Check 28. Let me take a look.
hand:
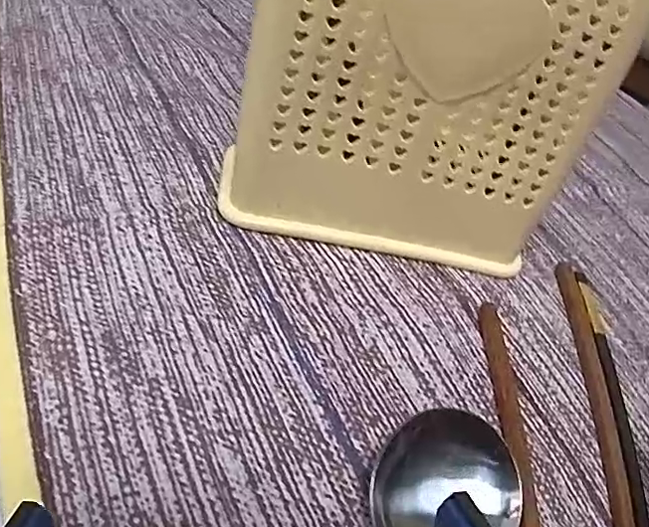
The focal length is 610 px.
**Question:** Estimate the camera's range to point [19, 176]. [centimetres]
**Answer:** Somewhere near 22.8 centimeters.

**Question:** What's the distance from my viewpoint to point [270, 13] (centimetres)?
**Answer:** 18.2 centimeters from the camera.

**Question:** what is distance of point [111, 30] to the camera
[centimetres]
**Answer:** Around 36.3 centimeters.

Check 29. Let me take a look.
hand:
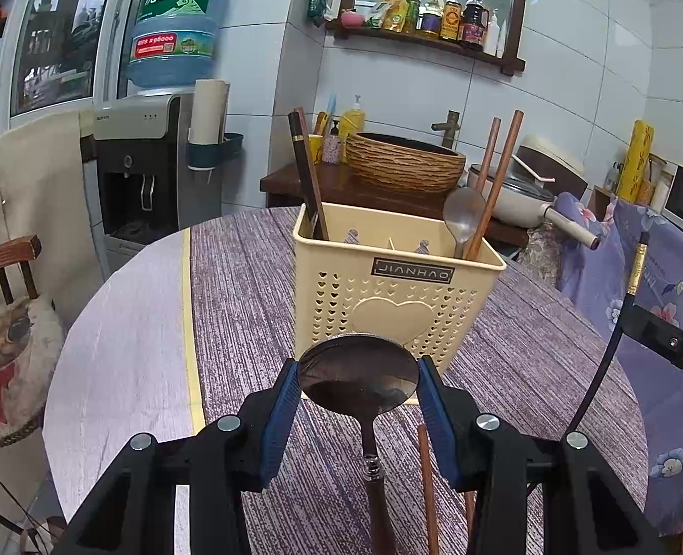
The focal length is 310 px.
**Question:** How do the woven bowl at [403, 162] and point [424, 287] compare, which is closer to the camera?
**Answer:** Point [424, 287] is closer to the camera.

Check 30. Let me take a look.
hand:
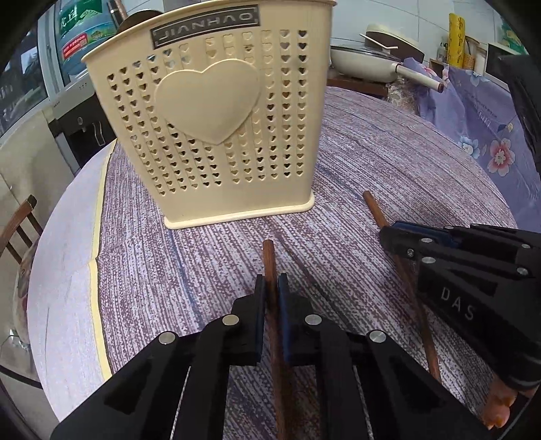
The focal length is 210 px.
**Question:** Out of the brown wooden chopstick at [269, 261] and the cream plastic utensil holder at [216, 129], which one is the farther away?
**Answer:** The brown wooden chopstick, by depth.

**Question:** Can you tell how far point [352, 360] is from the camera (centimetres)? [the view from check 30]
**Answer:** I'd say 6.4 centimeters.

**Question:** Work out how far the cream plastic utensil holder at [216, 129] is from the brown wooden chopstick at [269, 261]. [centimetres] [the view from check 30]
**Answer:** Just about 8.8 centimeters.

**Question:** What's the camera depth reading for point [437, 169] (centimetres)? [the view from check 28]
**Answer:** That's 22.3 centimeters.

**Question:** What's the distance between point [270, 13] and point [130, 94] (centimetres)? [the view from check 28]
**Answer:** My estimate is 14.4 centimeters.

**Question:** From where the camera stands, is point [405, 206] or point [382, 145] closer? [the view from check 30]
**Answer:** Point [405, 206].

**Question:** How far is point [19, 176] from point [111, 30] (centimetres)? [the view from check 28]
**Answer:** Roughly 17.9 centimeters in a straight line.

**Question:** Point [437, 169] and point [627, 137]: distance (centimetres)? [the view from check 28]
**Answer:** Roughly 33.8 centimeters in a straight line.

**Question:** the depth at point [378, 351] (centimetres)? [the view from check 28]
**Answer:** I'd estimate 20.2 centimeters.

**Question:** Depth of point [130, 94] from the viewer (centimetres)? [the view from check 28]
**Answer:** Around 30.0 centimeters.

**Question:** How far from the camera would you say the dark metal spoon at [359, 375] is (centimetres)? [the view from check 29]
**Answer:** Estimated at 10.7 centimeters.

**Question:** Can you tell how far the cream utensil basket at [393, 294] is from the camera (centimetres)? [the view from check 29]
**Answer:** 19.6 centimeters, roughly.

